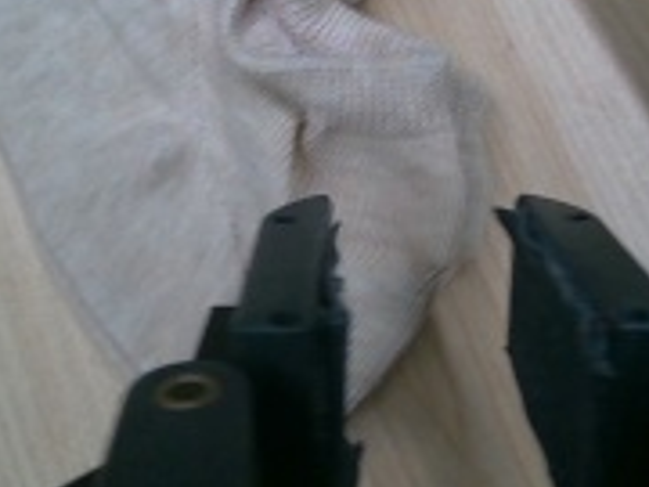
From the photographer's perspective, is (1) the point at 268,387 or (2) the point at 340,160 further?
(2) the point at 340,160

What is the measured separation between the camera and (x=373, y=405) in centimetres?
13.5

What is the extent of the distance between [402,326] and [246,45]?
0.192ft

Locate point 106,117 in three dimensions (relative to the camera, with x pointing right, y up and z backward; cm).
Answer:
(-4.2, 2.4, -15.1)

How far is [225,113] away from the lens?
14.6 cm

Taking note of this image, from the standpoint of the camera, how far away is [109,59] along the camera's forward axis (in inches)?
6.03

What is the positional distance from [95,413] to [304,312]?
0.267ft

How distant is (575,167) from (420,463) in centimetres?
5.8

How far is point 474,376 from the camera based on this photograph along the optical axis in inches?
5.25

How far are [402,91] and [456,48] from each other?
0.090ft

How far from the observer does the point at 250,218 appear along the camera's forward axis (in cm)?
13.9

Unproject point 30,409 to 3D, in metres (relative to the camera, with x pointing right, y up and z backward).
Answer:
(-0.052, -0.029, -0.143)

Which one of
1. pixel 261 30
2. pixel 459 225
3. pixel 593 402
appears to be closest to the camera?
pixel 593 402

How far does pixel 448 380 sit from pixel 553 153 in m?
0.044

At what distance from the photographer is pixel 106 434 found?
0.140 metres

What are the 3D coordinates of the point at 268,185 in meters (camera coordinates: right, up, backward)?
(-0.009, 0.010, -0.133)

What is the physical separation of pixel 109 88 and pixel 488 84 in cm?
7.2

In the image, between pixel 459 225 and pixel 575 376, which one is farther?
pixel 459 225

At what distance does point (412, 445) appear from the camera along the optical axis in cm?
13.3

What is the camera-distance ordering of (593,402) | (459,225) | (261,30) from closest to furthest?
(593,402)
(459,225)
(261,30)

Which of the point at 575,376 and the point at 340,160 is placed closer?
the point at 575,376

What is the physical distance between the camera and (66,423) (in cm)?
14.2

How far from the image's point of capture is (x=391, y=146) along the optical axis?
0.416 ft
